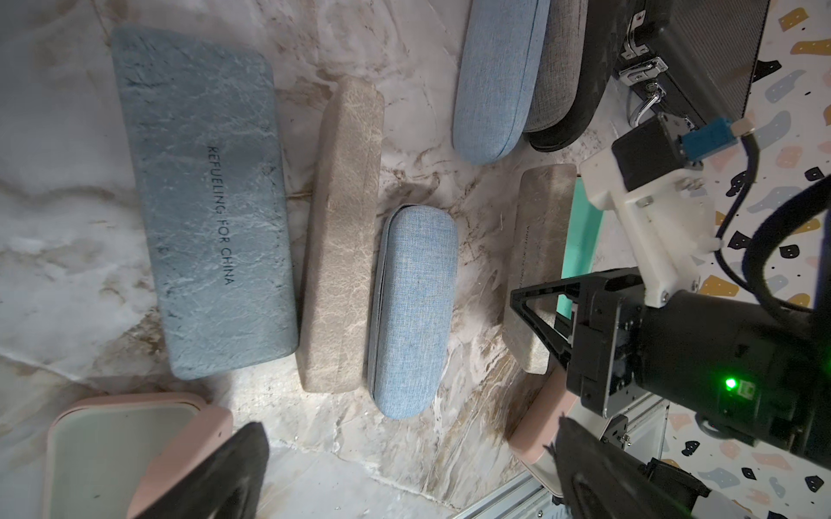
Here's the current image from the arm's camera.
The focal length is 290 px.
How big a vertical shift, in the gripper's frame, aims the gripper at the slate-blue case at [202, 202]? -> up 2 in
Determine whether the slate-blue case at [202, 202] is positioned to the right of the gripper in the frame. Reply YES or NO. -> NO
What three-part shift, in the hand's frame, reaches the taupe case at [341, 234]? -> left 1 in / up 1 in / forward 3 in
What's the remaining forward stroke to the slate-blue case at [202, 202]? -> 3 in
